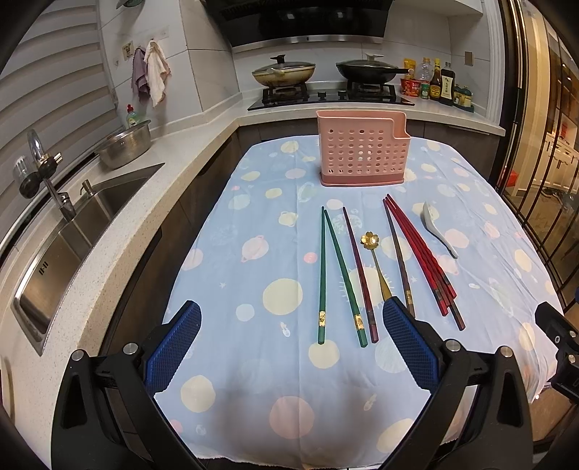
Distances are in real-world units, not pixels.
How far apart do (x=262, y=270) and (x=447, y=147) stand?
0.686 m

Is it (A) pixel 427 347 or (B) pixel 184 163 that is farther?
(B) pixel 184 163

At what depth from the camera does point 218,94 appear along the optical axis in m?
0.913

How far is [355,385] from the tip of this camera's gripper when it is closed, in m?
0.148

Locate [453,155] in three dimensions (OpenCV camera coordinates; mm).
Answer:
(511, -248, 524)

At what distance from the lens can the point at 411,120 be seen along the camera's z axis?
29.18 inches

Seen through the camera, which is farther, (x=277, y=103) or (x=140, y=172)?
(x=277, y=103)

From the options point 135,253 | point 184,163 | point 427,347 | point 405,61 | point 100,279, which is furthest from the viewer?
point 405,61

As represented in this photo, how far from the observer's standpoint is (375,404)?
0.164 metres

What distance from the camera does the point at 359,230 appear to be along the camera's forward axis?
344 millimetres

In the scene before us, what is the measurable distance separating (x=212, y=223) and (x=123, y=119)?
36.67 inches

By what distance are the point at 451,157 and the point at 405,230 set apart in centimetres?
41.7

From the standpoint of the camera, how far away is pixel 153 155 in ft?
2.082

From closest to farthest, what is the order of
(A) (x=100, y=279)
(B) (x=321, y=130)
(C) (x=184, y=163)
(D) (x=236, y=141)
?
(A) (x=100, y=279) < (B) (x=321, y=130) < (C) (x=184, y=163) < (D) (x=236, y=141)

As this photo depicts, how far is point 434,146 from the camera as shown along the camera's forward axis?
0.547 m

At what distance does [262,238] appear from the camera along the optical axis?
35.7cm

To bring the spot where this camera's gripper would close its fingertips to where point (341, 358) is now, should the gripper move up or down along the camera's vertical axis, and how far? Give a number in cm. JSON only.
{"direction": "down", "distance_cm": 9.8}

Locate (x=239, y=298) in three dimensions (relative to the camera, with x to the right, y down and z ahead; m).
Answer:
(-0.067, 0.085, 0.281)

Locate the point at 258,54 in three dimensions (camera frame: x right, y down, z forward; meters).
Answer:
(-0.194, -1.099, 1.019)

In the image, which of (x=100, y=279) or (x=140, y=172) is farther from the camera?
(x=140, y=172)

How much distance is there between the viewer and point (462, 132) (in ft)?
2.356

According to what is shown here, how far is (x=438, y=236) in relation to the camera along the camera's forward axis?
0.307m

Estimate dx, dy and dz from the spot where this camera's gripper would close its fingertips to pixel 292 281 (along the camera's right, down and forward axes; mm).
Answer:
(4, 27, 162)

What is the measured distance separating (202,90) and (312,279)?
909 millimetres

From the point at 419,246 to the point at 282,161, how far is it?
38.7 centimetres

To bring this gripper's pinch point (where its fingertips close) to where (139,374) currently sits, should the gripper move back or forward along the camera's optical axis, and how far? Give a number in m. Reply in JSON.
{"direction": "back", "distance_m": 0.079}

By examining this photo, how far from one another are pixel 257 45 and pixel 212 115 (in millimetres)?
604
